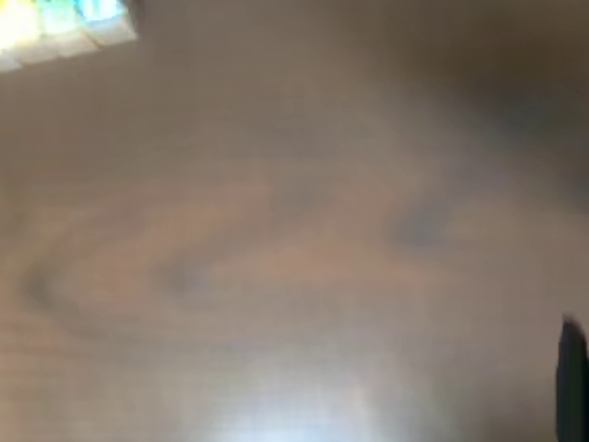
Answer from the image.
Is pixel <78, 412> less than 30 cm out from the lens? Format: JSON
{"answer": false}
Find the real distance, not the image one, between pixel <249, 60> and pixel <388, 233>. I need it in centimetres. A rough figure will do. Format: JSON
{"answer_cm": 14}
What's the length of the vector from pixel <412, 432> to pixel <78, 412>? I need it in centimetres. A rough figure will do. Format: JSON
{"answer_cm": 20}
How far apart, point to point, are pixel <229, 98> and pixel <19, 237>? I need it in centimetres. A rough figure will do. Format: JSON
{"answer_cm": 17}
